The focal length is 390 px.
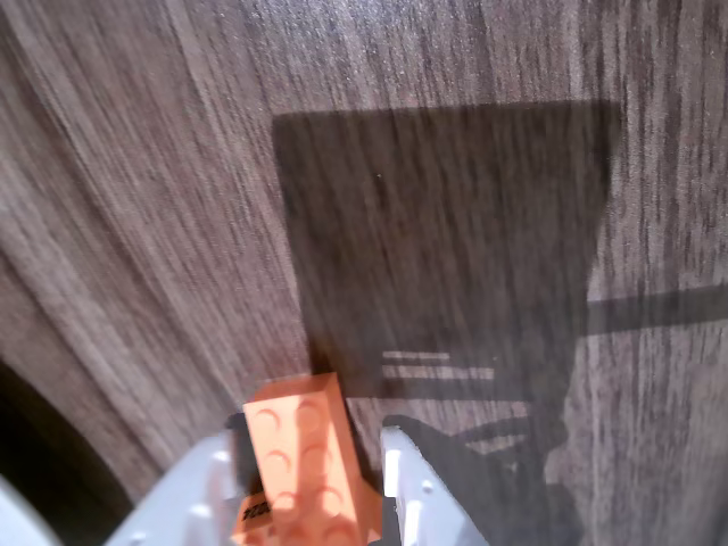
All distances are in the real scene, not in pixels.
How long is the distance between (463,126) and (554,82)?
1.3 cm

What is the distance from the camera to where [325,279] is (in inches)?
3.03

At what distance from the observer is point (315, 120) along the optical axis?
64 mm

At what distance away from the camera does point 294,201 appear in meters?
0.071

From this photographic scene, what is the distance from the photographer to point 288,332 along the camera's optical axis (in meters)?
0.084

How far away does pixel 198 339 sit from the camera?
8.8 cm

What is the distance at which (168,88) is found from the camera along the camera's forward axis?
0.064 meters

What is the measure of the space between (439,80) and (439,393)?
60 millimetres

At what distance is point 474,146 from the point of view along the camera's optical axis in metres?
0.063

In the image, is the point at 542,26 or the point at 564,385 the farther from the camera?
the point at 564,385

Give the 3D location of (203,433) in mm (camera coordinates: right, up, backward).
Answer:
(-33, -35, -102)

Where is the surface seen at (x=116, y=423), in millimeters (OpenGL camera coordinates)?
(-56, -33, -103)

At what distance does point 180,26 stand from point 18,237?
2.13 inches

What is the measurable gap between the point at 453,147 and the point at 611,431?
0.071 meters

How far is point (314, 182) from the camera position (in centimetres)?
6.9

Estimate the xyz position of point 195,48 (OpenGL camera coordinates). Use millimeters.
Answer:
(-21, 39, -61)

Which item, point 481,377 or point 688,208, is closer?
point 688,208

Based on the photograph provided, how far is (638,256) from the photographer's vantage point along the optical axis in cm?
6.8

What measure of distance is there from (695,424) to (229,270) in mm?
103

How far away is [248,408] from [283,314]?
21mm
